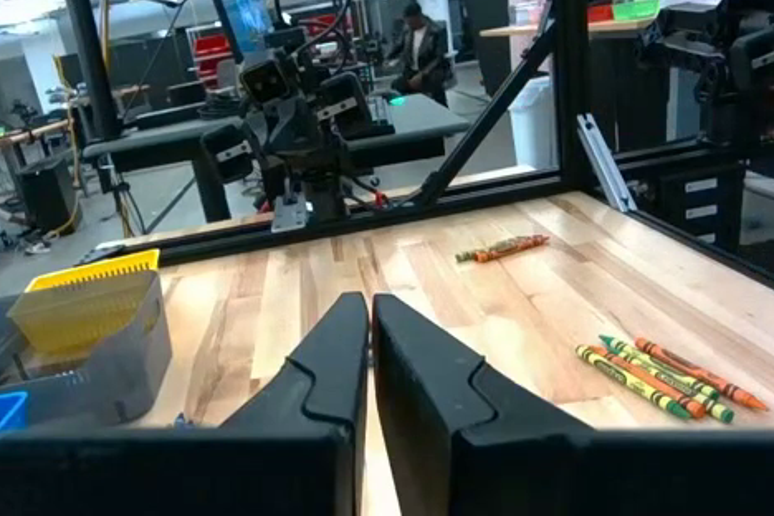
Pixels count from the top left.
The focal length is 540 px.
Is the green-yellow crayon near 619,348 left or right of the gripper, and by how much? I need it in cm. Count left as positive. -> -21.3
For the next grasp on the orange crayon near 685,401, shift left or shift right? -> right
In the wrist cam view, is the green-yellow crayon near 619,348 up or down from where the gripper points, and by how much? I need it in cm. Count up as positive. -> -16.9
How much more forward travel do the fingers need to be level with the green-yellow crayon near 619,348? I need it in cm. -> 24.8
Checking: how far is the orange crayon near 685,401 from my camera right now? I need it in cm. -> 33.6
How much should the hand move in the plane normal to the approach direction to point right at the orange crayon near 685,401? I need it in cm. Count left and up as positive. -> -22.1, -16.6
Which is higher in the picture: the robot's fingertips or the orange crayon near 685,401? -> the robot's fingertips
